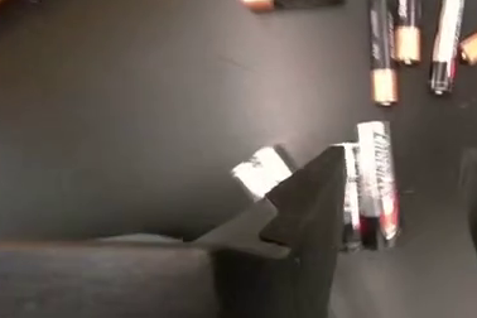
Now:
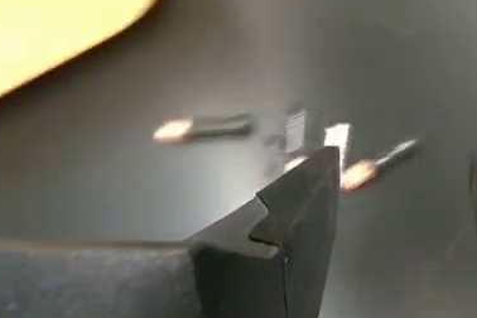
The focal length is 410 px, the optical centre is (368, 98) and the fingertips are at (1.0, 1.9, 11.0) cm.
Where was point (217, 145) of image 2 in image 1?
[309, 15]
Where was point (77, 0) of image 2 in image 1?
out of view
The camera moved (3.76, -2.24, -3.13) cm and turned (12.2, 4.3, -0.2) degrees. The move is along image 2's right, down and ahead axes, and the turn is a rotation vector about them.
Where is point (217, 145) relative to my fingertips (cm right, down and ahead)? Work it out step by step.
In image 1: (309, 15)
Lens distortion: small
With the camera's turn undone = (309, 15) rotated by (-12.2, -4.3, 0.2) degrees = (279, 103)
Shift in x = 279 - 217 = 62 px
Pixels from centre = 279 - 368 = -89 px
Depth = (focal length * move right - pixels from centre * move ahead) / shift = (410 * 3.76 - (-89) * (-3.13)) / 62 = (1541.6 - 278.57) / 62 = 1263.03 / 62 = 20.4 cm
Right of the camera = (x - centre x) * depth / focal length = (217 - 368) * 20.4 / 410 = -7.5 cm
Down from the camera = (y - centre y) * depth / focal length = (145 - 98) * 20.4 / 410 = 2.3 cm
From the fingertips = (right, down, depth) - fingertips = (-7.5, 2.3, 20.4) - (1.0, 1.9, 11.0) = (-8.5, 0.4, 9.4) cm
Between the fingers? no
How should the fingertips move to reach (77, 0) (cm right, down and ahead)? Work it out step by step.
In image 1: out of view, so can't triangulate
Depth ≈ 18.5 cm
Right of the camera ≈ -13.3 cm
Down from the camera ≈ -4.5 cm
From the fingertips = (right, down, depth) - fingertips = (-13.3, -4.5, 18.5) - (1.0, 1.9, 11.0) = (-14.3, -6.4, 7.5) cm
Between the fingers? no
